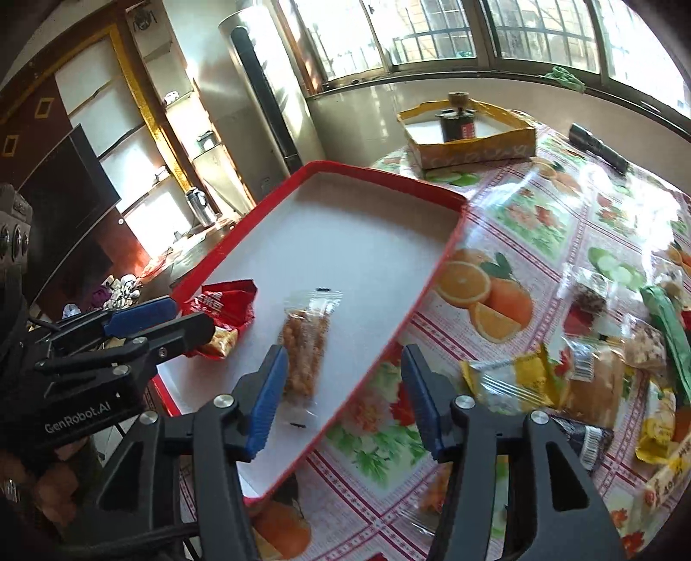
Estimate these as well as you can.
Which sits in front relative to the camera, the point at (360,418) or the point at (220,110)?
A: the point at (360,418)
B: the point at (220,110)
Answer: A: the point at (360,418)
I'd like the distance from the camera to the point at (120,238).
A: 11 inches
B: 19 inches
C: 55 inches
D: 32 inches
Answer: C: 55 inches
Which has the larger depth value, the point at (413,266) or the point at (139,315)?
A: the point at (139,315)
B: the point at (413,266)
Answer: B: the point at (413,266)
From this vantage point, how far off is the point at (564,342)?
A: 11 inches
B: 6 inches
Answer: B: 6 inches
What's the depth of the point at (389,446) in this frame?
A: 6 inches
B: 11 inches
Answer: A: 6 inches
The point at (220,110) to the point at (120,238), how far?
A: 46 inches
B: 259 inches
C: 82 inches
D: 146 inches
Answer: A: 46 inches
